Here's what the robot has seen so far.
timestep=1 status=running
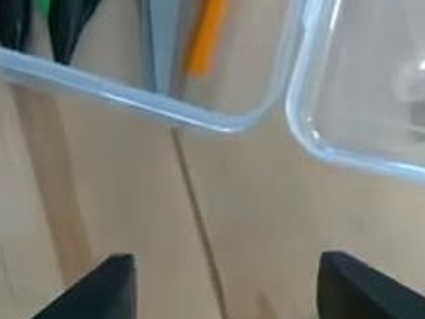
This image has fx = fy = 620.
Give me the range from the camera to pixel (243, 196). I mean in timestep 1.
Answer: It's roughly 0.196 metres from the lens.
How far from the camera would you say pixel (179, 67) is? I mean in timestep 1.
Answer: Depth: 0.194 metres.
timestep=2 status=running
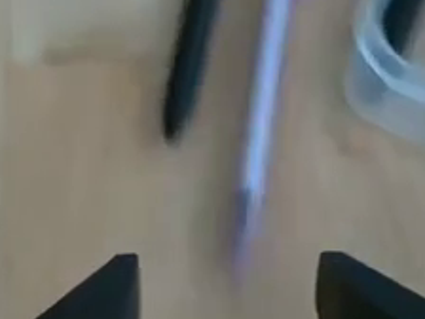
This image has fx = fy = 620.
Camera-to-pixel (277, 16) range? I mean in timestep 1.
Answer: About 0.203 metres.
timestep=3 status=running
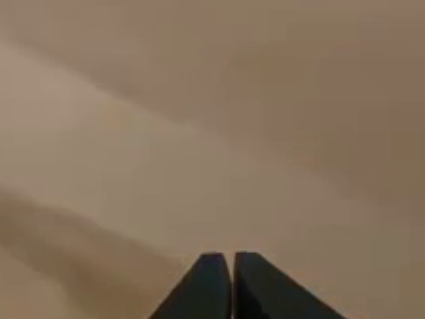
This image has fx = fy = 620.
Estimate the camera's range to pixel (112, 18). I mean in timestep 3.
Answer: The depth is 0.163 metres.
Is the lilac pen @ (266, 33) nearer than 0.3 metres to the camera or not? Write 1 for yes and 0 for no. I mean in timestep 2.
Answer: 1
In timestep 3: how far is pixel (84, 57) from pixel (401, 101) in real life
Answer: Somewhere around 0.084 metres.
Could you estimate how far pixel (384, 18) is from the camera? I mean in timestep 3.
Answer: Depth: 0.133 metres.
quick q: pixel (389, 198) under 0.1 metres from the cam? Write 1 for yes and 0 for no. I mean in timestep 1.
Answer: 0
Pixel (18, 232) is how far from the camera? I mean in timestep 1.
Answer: It's roughly 0.180 metres from the lens.
